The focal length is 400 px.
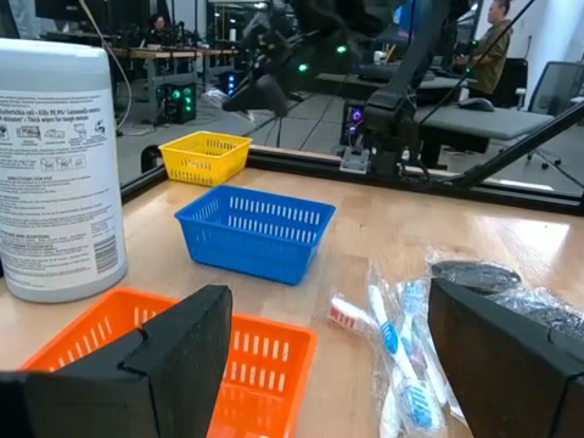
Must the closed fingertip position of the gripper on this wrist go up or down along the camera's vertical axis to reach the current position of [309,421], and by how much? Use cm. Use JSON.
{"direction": "down", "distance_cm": 11.8}

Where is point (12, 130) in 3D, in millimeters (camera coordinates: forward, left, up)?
(287, 205, 65)

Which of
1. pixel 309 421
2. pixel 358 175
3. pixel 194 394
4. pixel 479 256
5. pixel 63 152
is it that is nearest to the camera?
pixel 194 394

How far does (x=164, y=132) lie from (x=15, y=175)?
128.33 inches

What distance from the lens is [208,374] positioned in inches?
3.35

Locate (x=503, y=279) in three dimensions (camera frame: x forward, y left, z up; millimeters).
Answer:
(446, -241, -69)

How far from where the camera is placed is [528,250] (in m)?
0.54

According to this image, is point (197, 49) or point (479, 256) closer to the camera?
point (479, 256)

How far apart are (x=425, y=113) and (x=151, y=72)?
2.82 m

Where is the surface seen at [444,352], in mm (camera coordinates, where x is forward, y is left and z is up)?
(94, -37, -32)

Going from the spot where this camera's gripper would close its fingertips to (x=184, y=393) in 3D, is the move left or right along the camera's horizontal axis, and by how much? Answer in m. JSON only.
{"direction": "left", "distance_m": 0.030}

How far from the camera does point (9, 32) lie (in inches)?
121.73

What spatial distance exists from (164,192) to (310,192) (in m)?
0.24

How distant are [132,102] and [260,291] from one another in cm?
348.8

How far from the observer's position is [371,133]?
0.72m

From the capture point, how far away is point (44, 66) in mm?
278

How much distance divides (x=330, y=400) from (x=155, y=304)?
14.4 centimetres

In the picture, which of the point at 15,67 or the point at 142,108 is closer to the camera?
the point at 15,67

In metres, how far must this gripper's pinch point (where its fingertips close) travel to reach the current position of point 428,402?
0.19

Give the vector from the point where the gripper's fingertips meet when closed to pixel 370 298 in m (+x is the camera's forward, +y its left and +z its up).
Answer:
(0.255, -0.063, -0.054)

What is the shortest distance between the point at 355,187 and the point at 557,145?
377.1 centimetres

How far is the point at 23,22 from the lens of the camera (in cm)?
313.5

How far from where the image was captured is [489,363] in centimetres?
7.6

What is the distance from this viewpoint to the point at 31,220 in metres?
0.32

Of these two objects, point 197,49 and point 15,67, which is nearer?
point 15,67

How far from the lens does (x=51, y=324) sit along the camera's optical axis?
0.33 meters

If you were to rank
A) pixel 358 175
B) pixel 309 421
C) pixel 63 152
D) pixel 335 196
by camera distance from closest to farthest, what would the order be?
pixel 309 421, pixel 63 152, pixel 335 196, pixel 358 175
